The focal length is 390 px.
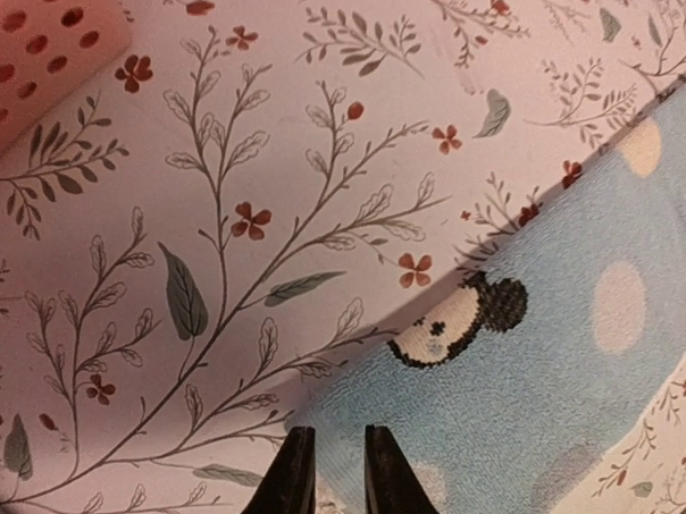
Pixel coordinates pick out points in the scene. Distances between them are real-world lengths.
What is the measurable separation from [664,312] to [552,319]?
88 millimetres

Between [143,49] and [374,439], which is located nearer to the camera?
[374,439]

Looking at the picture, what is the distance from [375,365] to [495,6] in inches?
7.01

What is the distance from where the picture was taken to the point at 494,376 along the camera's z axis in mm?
142

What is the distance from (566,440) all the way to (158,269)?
7.46 inches

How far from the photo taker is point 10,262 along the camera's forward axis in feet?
0.380

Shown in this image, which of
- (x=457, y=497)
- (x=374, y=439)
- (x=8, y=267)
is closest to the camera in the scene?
(x=374, y=439)

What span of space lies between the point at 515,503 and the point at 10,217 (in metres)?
0.252

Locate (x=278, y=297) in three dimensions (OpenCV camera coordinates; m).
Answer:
(-0.022, 0.014, 0.134)

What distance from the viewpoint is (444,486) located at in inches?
5.37

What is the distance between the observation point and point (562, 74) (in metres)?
0.160

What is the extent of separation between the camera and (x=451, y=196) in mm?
146

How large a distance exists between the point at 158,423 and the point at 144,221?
0.075m

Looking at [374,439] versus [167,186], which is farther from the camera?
[167,186]

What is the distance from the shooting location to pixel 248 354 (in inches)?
5.16

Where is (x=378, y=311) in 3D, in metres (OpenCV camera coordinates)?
(0.013, 0.020, 0.139)

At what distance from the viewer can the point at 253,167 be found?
0.439 ft

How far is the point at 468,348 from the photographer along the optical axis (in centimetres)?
14.1

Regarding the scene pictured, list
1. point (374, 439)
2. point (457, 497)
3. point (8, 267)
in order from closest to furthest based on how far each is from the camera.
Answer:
point (374, 439), point (8, 267), point (457, 497)

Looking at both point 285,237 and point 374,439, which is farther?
point 285,237

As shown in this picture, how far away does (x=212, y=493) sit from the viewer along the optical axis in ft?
0.413

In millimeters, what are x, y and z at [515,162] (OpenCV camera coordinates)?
(74, -40, 152)

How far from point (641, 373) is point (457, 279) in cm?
12.6
